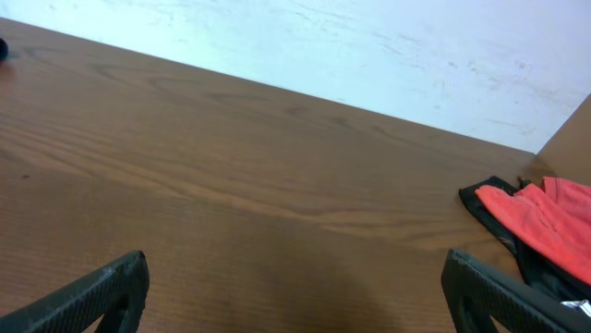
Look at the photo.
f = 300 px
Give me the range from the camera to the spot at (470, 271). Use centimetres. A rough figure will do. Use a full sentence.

The spot at (470, 271) sits 8 cm from the camera.

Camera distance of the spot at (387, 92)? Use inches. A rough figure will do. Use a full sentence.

From the viewpoint of this photo, the spot at (387, 92) is 23 in away.

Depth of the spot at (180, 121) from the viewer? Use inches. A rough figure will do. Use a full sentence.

The spot at (180, 121) has a depth from the camera of 17 in.

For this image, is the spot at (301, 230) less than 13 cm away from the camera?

No.

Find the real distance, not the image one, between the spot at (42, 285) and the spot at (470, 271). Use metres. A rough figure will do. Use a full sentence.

The direct distance between the spot at (42, 285) and the spot at (470, 271) works out to 0.28 m.

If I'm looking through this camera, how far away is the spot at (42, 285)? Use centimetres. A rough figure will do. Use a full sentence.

Measured from the camera, the spot at (42, 285) is 22 cm away.

